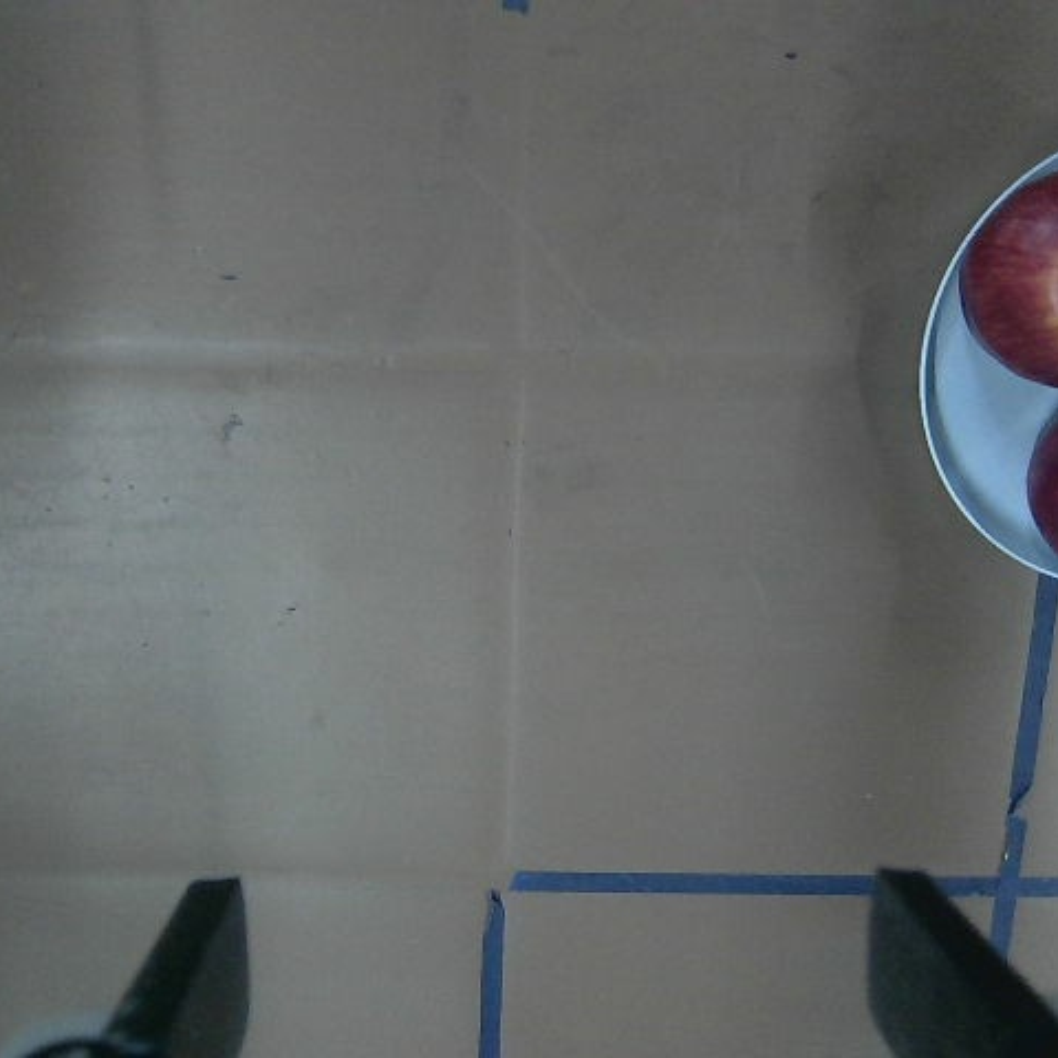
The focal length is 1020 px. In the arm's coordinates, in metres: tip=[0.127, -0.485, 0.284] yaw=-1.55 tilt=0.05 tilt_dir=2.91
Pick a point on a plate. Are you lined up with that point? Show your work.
Plate: pixel (966, 472)
Going straight down, the gripper lands at: (514, 572)
Gap right in the image ≈ 0.187 m
Gap up in the image ≈ 0.041 m
Image right, in the arm's axes = (cos(yaw), sin(yaw)) = (cos(-1.55), sin(-1.55)) = (0.021, -1.000)
Image up, in the arm's axes = (-sin(yaw), cos(yaw)) = (1.000, 0.021)
Move = gap right · image right + gap up · image up = 0.187 · (0.021, -1.000) + 0.041 · (1.000, 0.021) = (0.045, -0.186) m
Target = tip + move = (0.127, -0.485) + (0.045, -0.186) = (0.172, -0.671) m
Distance to move = √(0.045² + (-0.186)²) = 0.191 m
Lined up (within 0.02 m)? 0.191 ≥ 0.02, so no
